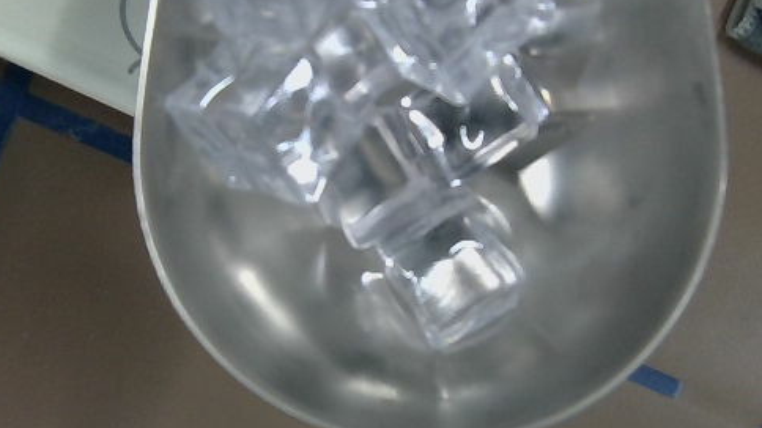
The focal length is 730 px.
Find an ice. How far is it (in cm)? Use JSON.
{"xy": [457, 277], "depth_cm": 13.7}
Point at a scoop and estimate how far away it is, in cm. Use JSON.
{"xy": [610, 208], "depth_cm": 13.7}
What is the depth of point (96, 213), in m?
0.289
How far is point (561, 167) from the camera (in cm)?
14.2
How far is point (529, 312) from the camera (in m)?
0.133
